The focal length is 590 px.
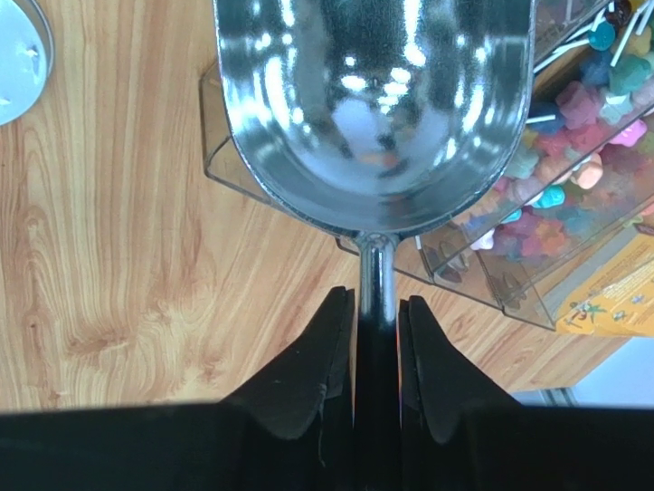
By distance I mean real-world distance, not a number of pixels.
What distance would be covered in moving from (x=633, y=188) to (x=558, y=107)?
10.5 cm

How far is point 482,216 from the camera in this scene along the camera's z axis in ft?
1.25

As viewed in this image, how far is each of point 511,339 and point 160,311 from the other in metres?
0.36

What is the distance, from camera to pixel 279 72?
11.6 centimetres

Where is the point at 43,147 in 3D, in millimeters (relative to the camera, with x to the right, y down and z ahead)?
(-140, -49, 302)

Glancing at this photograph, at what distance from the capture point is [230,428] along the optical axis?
0.124 feet

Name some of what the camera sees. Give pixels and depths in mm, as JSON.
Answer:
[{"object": "steel scoop", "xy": [376, 51], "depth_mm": 112}]

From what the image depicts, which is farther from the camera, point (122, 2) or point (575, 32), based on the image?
point (575, 32)

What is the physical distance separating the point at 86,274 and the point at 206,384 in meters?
0.19

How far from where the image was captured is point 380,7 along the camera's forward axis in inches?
4.27

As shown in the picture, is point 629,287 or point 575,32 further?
point 629,287

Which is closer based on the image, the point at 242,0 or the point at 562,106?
the point at 242,0

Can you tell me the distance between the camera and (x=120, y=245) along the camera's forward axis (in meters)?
0.37

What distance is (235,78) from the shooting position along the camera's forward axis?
0.12 m

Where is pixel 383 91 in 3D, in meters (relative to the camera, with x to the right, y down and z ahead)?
(0.011, -0.030, 0.114)

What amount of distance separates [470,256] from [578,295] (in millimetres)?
176

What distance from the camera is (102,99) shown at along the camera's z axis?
286mm

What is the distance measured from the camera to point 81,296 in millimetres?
402
